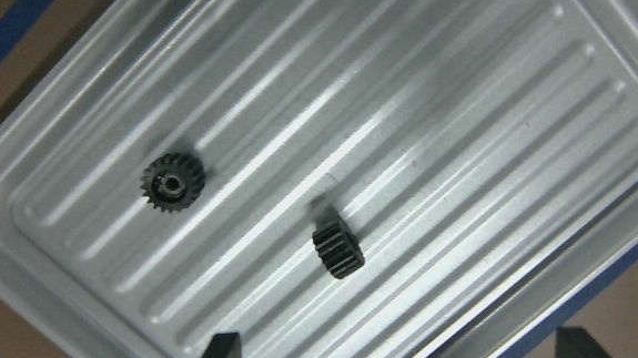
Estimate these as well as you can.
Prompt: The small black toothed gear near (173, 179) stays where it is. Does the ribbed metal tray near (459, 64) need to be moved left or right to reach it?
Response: left

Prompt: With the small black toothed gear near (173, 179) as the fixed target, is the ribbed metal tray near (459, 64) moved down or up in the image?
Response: down

